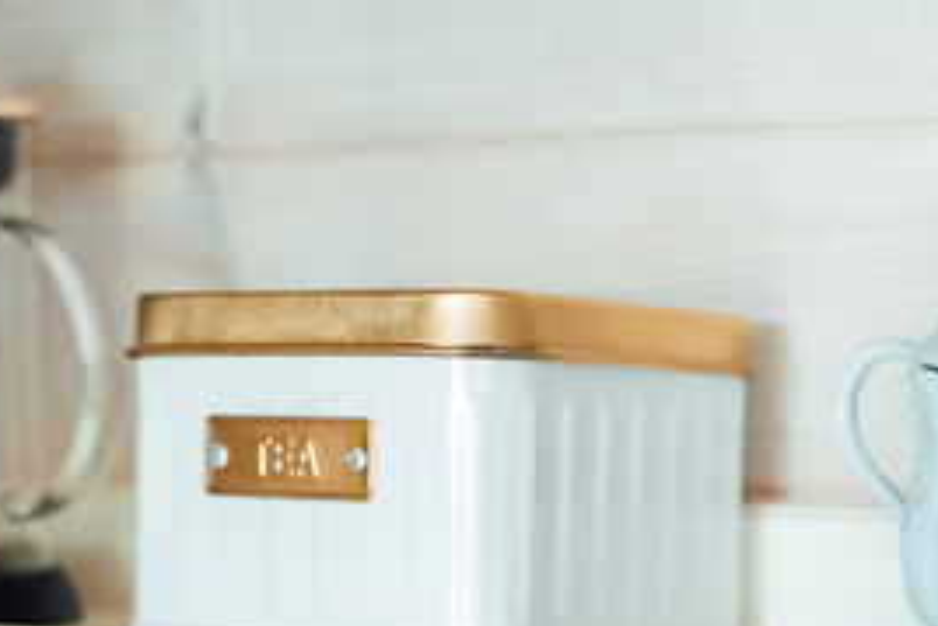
Input: How long would the gold lid on canister at (x=442, y=330) be if I held it up to a ruler? Answer in mm. Answer in a sentence.
Output: At its longest, the gold lid on canister at (x=442, y=330) measures roughly 142 millimeters.
Input: Tell me the distance from the viewpoint to the gold lid on canister at (x=442, y=330). Answer in mm. Answer in a sentence.
Output: The camera sees the gold lid on canister at (x=442, y=330) at a depth of 956 millimeters.
